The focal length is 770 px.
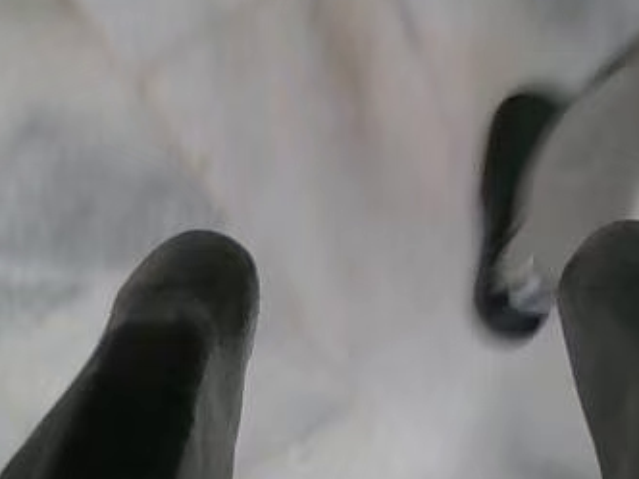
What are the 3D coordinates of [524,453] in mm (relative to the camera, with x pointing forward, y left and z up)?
(599, -162, -168)

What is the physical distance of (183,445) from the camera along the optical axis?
2.49 inches

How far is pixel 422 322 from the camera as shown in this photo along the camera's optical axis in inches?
23.34

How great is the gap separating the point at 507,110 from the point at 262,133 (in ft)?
0.599

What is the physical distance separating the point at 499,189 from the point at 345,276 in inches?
5.26

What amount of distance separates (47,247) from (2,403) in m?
0.138

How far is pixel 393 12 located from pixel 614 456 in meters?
0.514

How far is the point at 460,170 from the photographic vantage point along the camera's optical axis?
572 mm

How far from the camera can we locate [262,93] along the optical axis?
582 millimetres

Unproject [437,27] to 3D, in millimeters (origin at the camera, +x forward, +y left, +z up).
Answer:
(560, -87, 154)

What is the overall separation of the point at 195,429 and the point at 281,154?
1.730ft

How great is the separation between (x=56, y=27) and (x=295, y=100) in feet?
0.620

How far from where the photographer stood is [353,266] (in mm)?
593

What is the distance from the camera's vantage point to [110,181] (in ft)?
1.974

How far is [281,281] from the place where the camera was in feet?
1.973

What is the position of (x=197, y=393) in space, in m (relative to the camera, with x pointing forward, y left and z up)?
(0.068, 0.011, -0.014)

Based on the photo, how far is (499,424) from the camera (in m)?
0.597

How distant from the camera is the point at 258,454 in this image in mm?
624
